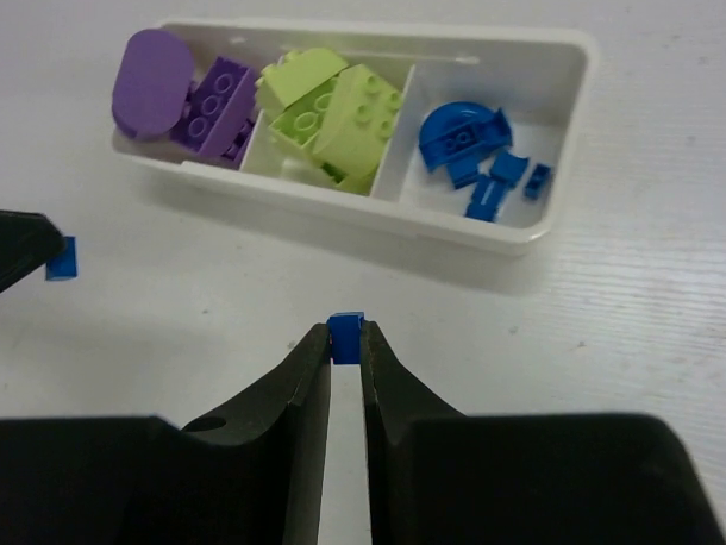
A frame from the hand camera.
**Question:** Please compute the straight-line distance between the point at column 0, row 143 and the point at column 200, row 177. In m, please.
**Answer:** approximately 0.308 m

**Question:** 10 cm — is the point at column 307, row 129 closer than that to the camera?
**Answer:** no

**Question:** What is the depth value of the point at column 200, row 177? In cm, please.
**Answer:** approximately 26.5 cm

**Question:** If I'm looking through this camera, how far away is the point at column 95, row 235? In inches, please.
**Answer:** approximately 14.4 in

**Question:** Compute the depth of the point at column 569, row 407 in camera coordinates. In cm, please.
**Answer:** approximately 22.8 cm

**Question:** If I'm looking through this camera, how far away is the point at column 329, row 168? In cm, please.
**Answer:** approximately 26.2 cm

